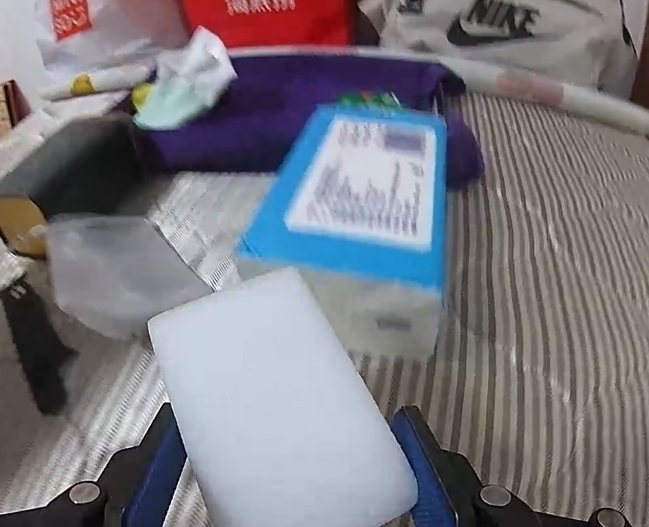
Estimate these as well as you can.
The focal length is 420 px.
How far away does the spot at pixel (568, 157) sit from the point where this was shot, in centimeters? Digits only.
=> 34.8
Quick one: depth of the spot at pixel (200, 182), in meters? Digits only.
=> 0.323
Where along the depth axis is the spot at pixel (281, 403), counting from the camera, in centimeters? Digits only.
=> 9.6
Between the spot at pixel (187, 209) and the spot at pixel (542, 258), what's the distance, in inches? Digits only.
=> 10.0
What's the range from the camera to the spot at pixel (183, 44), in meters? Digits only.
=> 0.551
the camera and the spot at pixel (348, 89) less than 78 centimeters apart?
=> Yes
